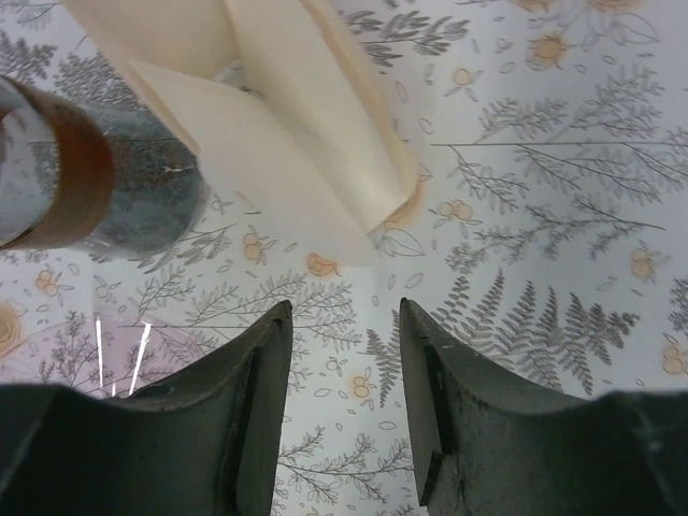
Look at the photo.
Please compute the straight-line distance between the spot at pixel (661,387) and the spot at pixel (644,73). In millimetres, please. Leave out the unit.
179
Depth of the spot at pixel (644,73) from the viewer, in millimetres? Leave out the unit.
230
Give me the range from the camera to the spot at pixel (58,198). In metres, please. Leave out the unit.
0.165
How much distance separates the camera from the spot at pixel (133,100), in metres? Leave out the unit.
0.262
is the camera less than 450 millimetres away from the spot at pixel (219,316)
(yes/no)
Yes.
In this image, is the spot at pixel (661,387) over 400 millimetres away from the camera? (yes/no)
No.
